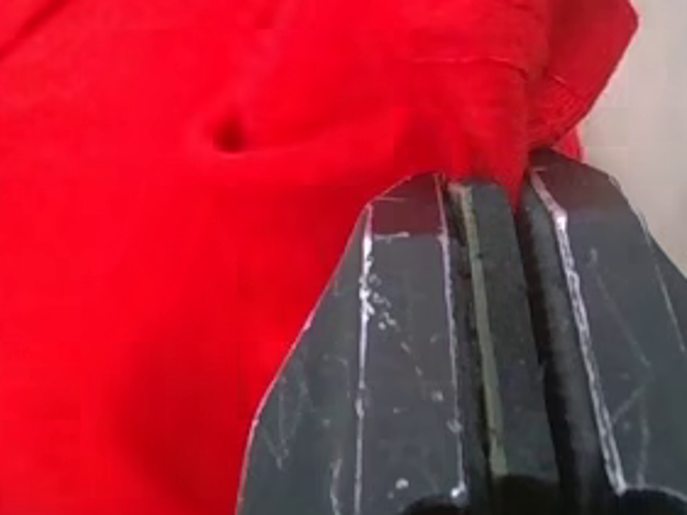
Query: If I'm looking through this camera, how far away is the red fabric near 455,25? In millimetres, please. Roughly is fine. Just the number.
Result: 87
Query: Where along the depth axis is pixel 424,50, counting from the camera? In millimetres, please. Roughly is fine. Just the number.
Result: 88
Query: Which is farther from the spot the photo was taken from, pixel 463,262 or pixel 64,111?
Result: pixel 64,111
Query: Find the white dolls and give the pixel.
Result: not visible
